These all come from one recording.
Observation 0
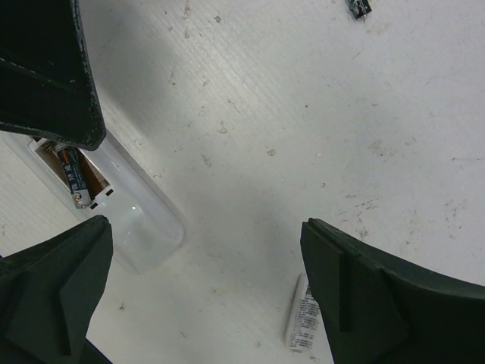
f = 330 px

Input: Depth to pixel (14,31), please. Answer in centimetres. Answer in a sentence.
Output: Pixel (14,31) sits 10.2 centimetres from the camera.
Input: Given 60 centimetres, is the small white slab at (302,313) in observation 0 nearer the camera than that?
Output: yes
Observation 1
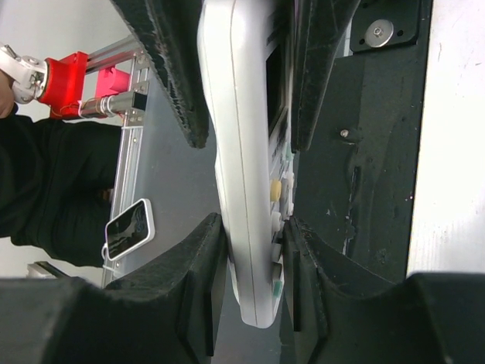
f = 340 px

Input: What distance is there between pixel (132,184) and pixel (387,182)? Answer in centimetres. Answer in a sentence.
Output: In the real scene, pixel (132,184) and pixel (387,182) are separated by 49.8 centimetres, point to point.
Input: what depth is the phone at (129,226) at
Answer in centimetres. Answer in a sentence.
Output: In this image, the depth of the phone at (129,226) is roughly 63.6 centimetres.
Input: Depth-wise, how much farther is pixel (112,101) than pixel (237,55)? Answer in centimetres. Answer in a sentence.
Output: The distance from the camera to pixel (112,101) minus the distance to pixel (237,55) comes out to 63.8 centimetres.
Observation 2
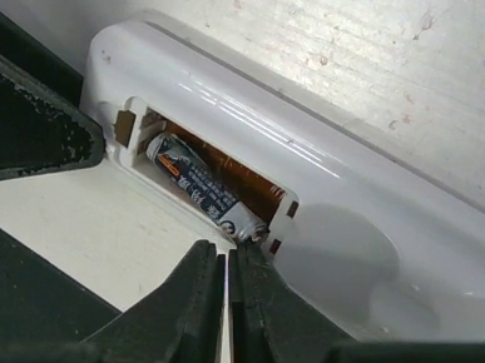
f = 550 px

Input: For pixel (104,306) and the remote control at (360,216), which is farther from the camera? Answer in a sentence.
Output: Of pixel (104,306) and the remote control at (360,216), the camera is farther from pixel (104,306).
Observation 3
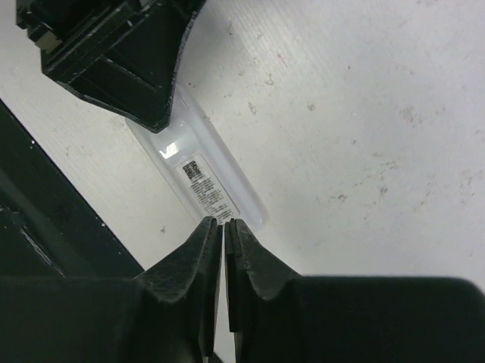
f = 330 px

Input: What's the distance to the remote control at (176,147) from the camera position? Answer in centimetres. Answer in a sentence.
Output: The distance between the lens and the remote control at (176,147) is 23.7 centimetres.
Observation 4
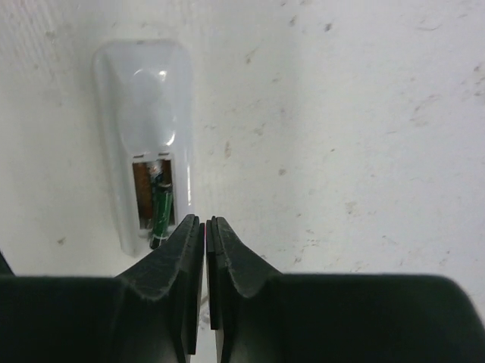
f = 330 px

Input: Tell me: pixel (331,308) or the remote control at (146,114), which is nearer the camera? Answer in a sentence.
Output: Comparing pixel (331,308) with the remote control at (146,114), the nearer to the camera is pixel (331,308).
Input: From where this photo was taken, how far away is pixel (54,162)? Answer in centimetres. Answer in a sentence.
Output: The camera sees pixel (54,162) at a depth of 18.1 centimetres.
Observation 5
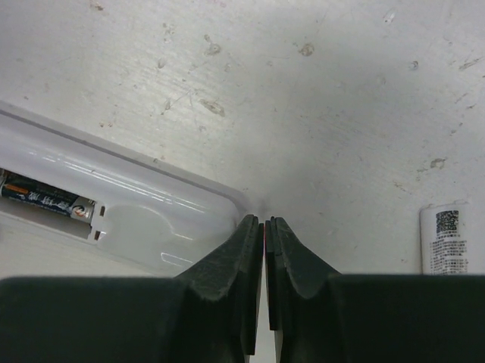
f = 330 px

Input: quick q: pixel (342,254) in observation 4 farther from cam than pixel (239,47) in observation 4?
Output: yes
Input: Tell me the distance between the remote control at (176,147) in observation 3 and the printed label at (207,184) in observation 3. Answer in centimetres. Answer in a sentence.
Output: From the remote control at (176,147) in observation 3 to the printed label at (207,184) in observation 3 it is 3.5 centimetres.
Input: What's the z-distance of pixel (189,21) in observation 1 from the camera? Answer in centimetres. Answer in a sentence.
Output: The z-distance from the camera to pixel (189,21) in observation 1 is 9.3 centimetres.
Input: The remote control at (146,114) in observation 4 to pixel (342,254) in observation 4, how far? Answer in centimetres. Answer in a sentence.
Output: Going straight from the remote control at (146,114) in observation 4 to pixel (342,254) in observation 4 covers 21.4 centimetres.
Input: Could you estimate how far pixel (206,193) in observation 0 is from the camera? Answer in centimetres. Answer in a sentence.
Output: The distance between the lens and pixel (206,193) in observation 0 is 22.9 centimetres.
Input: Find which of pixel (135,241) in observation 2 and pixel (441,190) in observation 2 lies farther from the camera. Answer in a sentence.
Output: Between pixel (135,241) in observation 2 and pixel (441,190) in observation 2, the greater distance from the camera belongs to pixel (135,241) in observation 2.
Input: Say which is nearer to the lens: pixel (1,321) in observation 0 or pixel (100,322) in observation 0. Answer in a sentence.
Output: For pixel (1,321) in observation 0 versus pixel (100,322) in observation 0, closer to the camera is pixel (1,321) in observation 0.
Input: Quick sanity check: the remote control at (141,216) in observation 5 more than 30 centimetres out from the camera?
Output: no
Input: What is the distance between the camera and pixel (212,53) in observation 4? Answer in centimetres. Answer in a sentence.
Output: Pixel (212,53) in observation 4 lies at roughly 18.0 centimetres from the camera.
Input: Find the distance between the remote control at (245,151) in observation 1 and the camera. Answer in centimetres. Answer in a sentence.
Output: The camera sees the remote control at (245,151) in observation 1 at a depth of 9.0 centimetres.
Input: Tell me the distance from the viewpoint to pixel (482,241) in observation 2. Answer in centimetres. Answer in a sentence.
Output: In camera coordinates, pixel (482,241) in observation 2 has a depth of 12.6 centimetres.
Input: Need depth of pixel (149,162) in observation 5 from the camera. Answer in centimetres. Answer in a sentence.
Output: The distance from the camera to pixel (149,162) in observation 5 is 15.6 centimetres.
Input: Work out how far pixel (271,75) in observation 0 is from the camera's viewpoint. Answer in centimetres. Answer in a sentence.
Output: Pixel (271,75) in observation 0 is at a depth of 22.2 centimetres.
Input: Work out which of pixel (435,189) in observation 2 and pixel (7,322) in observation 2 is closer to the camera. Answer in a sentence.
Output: Depth-wise, of pixel (435,189) in observation 2 and pixel (7,322) in observation 2, the nearer is pixel (435,189) in observation 2.
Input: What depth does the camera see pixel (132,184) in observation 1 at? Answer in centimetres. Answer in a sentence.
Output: Pixel (132,184) in observation 1 is at a depth of 67.0 centimetres.
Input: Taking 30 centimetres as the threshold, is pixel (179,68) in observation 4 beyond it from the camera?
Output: no
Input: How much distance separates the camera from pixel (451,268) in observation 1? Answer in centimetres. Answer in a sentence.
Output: Along the camera's viewing axis, pixel (451,268) in observation 1 is 27.7 centimetres out.
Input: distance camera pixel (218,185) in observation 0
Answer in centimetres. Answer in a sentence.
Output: The estimated depth of pixel (218,185) in observation 0 from the camera is 22.9 centimetres.
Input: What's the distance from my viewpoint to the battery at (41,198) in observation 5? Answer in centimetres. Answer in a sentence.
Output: The camera is separated from the battery at (41,198) in observation 5 by 14.5 centimetres.
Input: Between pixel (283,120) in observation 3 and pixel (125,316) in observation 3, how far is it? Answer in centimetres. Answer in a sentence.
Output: Pixel (125,316) in observation 3 and pixel (283,120) in observation 3 sit about 23.3 centimetres from each other.
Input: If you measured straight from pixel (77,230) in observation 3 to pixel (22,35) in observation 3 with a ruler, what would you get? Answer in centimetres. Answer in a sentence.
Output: A straight line from pixel (77,230) in observation 3 to pixel (22,35) in observation 3 would be 15.8 centimetres long.
